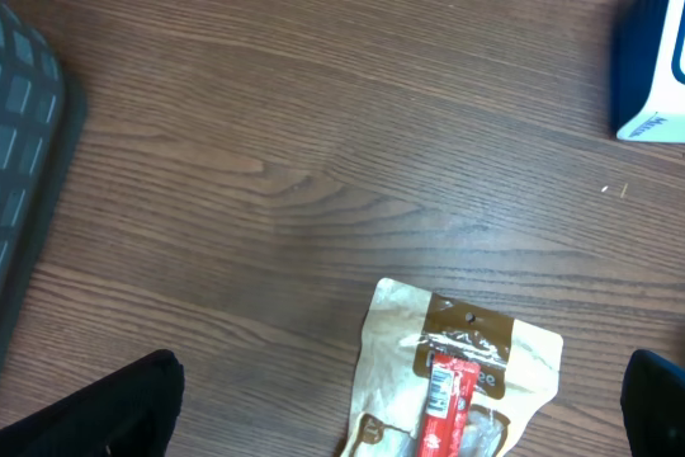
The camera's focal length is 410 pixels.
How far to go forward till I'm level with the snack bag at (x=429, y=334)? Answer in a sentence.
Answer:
In the gripper's forward direction, the gap from the tips to the snack bag at (x=429, y=334) measures 0.175 meters.
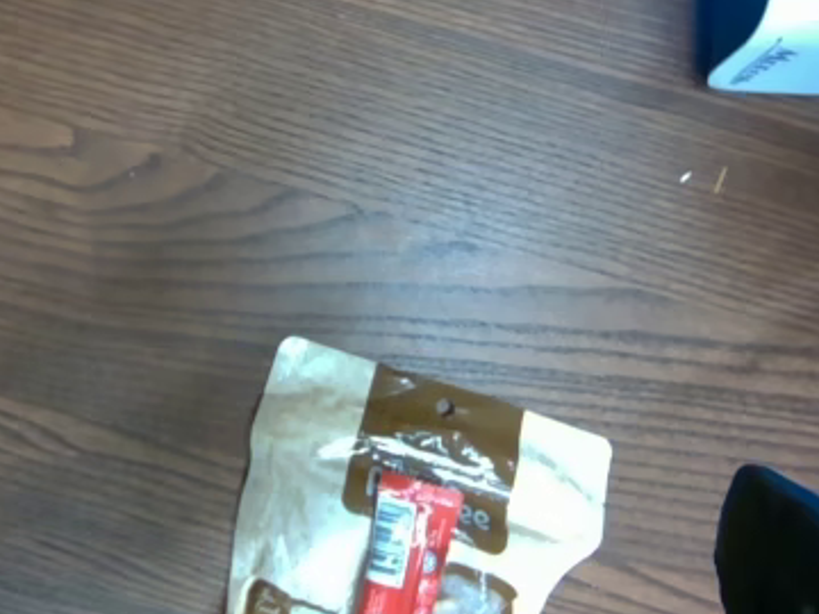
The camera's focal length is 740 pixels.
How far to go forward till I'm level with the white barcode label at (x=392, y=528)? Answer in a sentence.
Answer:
In the gripper's forward direction, the gap from the tips to the white barcode label at (x=392, y=528) measures 0.158 meters.
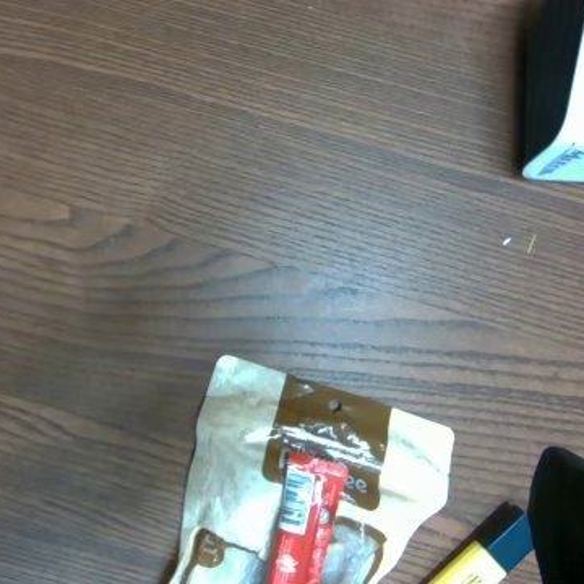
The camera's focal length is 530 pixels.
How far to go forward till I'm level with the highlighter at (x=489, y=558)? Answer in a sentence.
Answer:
In the gripper's forward direction, the gap from the tips to the highlighter at (x=489, y=558) measures 0.141 meters.
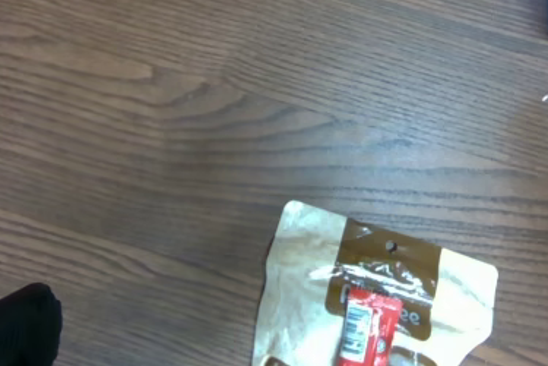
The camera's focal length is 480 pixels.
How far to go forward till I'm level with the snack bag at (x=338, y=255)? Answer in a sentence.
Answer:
In the gripper's forward direction, the gap from the tips to the snack bag at (x=338, y=255) measures 0.182 meters.
